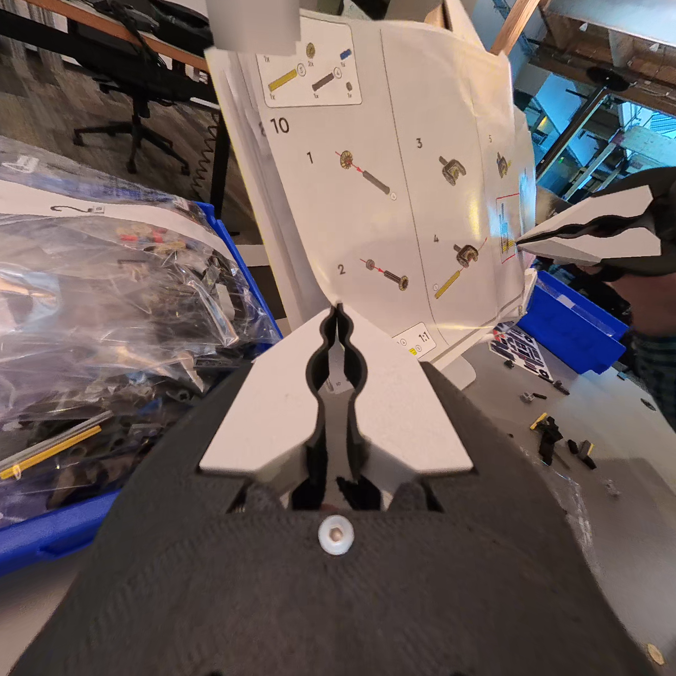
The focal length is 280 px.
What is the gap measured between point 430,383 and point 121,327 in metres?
0.147

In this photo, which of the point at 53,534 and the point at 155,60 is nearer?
the point at 53,534

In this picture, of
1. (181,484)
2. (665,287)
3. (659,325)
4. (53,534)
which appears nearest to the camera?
(181,484)

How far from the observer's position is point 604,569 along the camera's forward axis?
0.314 m

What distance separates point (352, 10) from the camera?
1358 mm

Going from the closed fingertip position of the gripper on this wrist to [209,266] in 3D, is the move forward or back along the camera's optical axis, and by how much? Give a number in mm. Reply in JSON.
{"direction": "forward", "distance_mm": 61}

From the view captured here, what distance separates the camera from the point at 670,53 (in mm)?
4478

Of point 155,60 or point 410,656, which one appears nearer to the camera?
point 410,656

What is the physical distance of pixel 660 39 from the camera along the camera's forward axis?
2.753 metres

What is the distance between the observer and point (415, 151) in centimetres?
17.0

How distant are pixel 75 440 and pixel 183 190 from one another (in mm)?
2325

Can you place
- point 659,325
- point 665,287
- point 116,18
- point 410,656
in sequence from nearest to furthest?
1. point 410,656
2. point 665,287
3. point 659,325
4. point 116,18

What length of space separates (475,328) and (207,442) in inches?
7.83

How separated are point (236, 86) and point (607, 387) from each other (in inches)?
35.36

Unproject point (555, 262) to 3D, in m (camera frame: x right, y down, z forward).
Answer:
(0.207, -0.072, 0.270)

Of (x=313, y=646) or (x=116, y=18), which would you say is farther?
(x=116, y=18)

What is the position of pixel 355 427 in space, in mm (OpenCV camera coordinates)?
(4, 23, 73)

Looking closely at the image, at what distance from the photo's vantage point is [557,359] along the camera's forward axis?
2.196 ft

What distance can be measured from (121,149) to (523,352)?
2.823 meters

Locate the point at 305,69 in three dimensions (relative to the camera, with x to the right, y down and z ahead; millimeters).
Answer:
(-16, -129, 137)

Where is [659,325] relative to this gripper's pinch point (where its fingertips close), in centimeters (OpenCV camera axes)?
(33.9, 0.3, 14.7)

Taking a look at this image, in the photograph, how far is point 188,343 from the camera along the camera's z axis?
0.161m

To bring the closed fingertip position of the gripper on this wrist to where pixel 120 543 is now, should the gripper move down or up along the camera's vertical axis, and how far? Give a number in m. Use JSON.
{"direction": "down", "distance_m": 0.053}

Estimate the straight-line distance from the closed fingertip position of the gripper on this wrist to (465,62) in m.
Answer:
0.188

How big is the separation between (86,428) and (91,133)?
2.926 metres

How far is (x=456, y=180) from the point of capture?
0.192 meters

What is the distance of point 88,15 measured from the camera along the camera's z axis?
2.823 feet
